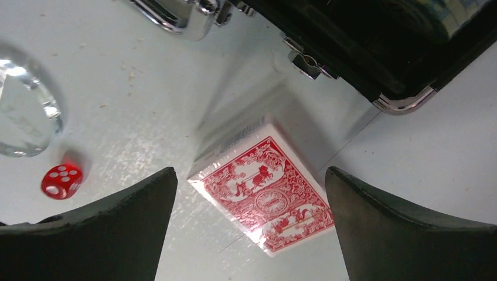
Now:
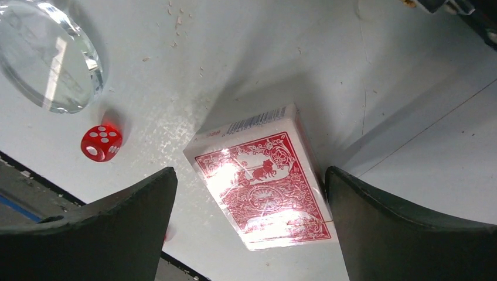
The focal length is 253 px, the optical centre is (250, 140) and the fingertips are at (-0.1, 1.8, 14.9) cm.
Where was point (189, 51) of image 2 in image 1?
[142, 99]
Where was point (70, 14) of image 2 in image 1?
[28, 69]
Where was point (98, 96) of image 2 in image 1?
[58, 139]
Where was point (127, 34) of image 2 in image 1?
[85, 86]
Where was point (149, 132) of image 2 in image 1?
[109, 167]
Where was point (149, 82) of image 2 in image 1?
[107, 124]
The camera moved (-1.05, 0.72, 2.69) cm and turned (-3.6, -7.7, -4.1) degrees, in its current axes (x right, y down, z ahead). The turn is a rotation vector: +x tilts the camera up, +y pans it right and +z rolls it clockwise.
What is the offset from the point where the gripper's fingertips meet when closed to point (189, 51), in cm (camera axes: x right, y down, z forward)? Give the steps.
Match in image 1: (142, 99)
Lens distortion: small
Corrected for the turn = (142, 99) rotated by (3.6, 7.7, 4.1) degrees = (183, 79)
Shift in y = 79 − 51 = 28 px
Pixels from centre = 79 − 140 = -61 px
Depth = (focal length × move down − pixels from centre × move ahead) / shift = (253 × 0.72 − (-61) × 2.69) / 28 = (182.16 − (-164.09)) / 28 = 346.25 / 28 = 12.4 cm
Right of the camera = (x − centre x) × depth / focal length = (189 − 250) × 12.4 / 253 = -3.0 cm
Down from the camera = (y − centre y) × depth / focal length = (51 − 140) × 12.4 / 253 = -4.4 cm
Offset = (right, down, depth) − fingertips = (-3.0, -4.4, 12.4) − (-0.1, 1.8, 14.9) = (-2.9, -6.2, -2.5) cm
Between the fingers? no
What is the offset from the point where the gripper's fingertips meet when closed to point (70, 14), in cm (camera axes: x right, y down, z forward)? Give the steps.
Match in image 1: (28, 69)
Lens distortion: small
Corrected for the turn = (28, 69) rotated by (3.6, 7.7, 4.1) degrees = (84, 46)
Shift in y = 46 − 14 = 32 px
Pixels from centre = 46 − 140 = -94 px
Depth = (focal length × move down − pixels from centre × move ahead) / shift = (253 × 0.72 − (-94) × 2.69) / 32 = (182.16 − (-252.86)) / 32 = 435.02 / 32 = 13.6 cm
Right of the camera ≈ -9.9 cm
Down from the camera ≈ -6.9 cm
Offset = (right, down, depth) − fingertips = (-9.9, -6.9, 13.6) − (-0.1, 1.8, 14.9) = (-9.8, -8.7, -1.3) cm
Between the fingers? no
